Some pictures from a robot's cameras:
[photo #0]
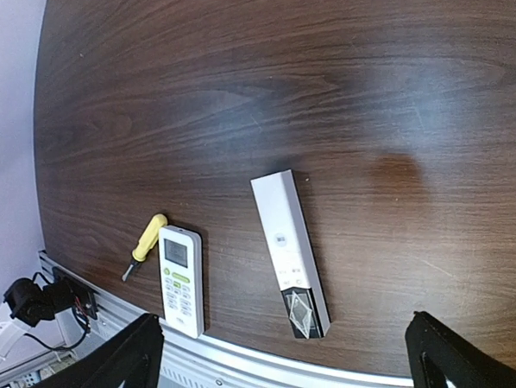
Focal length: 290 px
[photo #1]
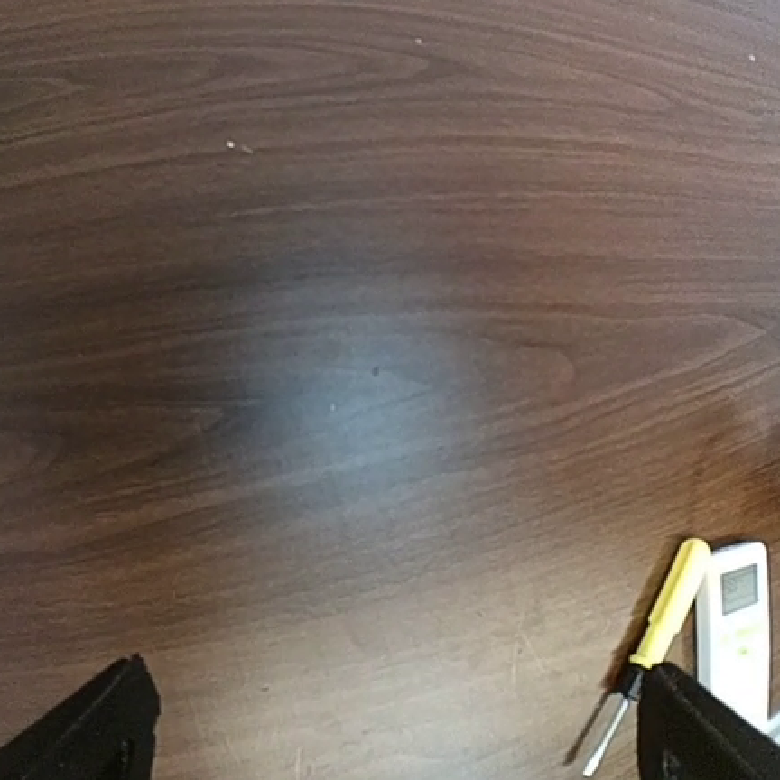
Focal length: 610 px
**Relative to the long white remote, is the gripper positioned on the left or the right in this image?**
left

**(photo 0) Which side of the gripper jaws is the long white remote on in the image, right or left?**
left

